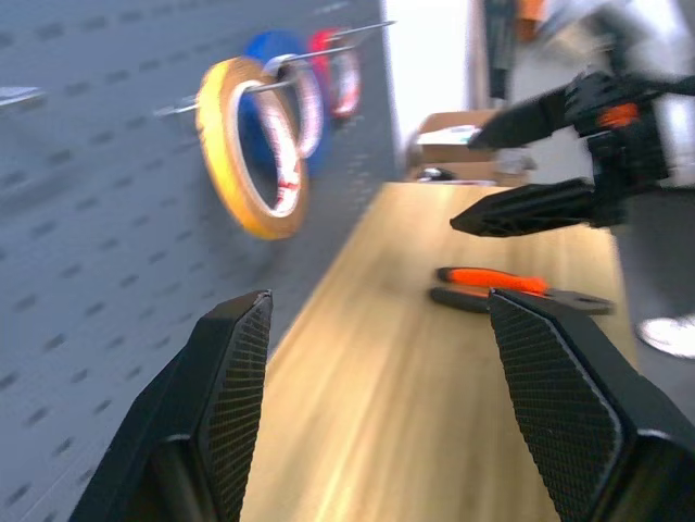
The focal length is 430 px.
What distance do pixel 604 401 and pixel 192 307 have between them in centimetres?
25.2

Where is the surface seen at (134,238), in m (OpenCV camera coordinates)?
(-0.114, -0.013, 0.229)

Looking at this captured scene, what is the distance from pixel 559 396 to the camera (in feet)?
0.239

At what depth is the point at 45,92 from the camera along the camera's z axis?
18.1cm

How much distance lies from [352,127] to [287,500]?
14.81 inches

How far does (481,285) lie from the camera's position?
405 mm

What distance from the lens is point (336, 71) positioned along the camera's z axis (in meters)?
0.418

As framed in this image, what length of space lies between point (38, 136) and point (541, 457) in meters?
0.216

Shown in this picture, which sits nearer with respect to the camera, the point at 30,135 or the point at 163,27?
the point at 30,135

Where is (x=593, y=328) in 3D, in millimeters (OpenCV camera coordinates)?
(44, 12, 76)

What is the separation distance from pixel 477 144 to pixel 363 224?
248 millimetres

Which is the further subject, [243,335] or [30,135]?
[30,135]

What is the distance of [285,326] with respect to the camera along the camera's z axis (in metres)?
0.386

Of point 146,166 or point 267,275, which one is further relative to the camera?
point 267,275

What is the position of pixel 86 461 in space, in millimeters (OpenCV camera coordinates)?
(-134, 102, 218)

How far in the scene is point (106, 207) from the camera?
0.213 m

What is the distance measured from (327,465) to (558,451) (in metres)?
0.245

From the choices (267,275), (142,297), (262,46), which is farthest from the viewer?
(267,275)

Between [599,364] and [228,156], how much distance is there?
0.664 feet

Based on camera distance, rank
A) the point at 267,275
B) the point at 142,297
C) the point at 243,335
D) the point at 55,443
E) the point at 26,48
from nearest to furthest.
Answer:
the point at 243,335, the point at 26,48, the point at 55,443, the point at 142,297, the point at 267,275

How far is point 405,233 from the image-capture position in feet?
1.674

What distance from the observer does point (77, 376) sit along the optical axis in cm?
20.8

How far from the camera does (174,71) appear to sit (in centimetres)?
24.1
